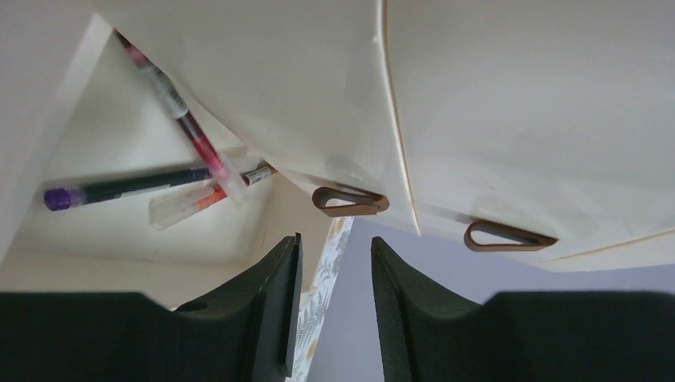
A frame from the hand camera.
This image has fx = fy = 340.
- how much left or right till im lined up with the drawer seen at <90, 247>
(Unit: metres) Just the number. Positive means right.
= -0.131
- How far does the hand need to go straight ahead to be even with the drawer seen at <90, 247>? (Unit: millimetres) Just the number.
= 13
